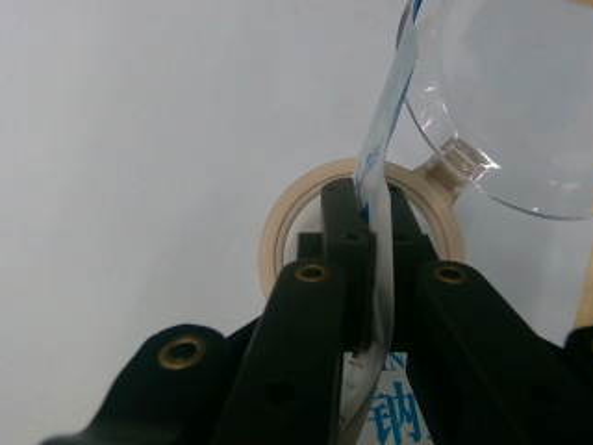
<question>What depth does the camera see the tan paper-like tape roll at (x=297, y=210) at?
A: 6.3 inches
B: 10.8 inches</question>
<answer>A</answer>
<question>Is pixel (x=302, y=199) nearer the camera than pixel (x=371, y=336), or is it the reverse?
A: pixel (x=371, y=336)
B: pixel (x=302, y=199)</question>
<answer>A</answer>
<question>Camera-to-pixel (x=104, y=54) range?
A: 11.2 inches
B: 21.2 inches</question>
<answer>A</answer>
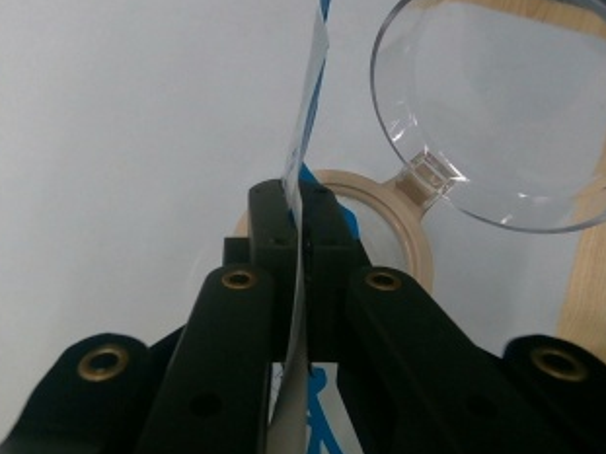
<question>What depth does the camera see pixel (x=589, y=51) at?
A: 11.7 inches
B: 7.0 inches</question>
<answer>A</answer>
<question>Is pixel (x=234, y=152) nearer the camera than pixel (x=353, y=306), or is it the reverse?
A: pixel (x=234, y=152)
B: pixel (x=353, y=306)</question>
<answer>B</answer>
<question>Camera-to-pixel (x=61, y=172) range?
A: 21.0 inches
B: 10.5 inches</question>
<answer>B</answer>
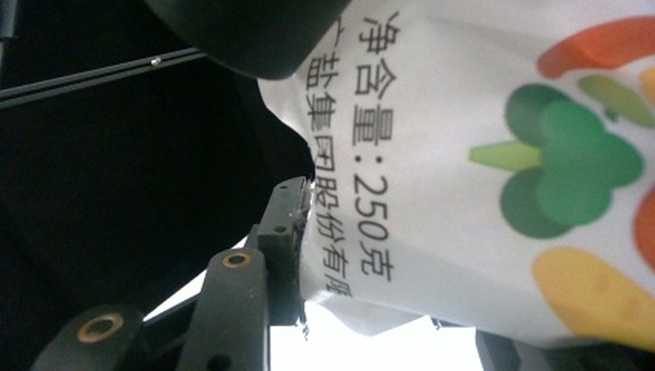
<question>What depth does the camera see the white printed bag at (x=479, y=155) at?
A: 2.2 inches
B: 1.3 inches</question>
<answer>A</answer>
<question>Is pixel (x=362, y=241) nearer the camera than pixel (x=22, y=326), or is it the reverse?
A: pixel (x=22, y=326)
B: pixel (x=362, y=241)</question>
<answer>B</answer>
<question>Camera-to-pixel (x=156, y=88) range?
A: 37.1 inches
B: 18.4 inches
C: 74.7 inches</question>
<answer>A</answer>
